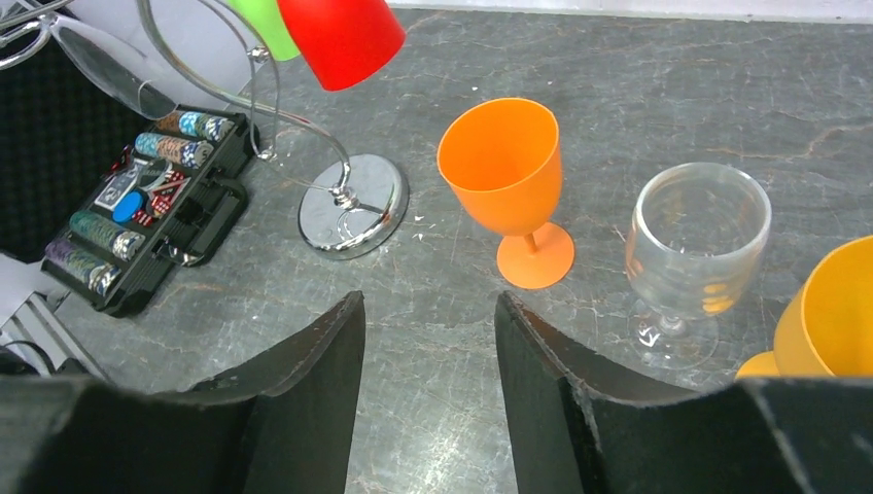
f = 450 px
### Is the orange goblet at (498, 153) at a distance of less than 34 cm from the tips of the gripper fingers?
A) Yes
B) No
A

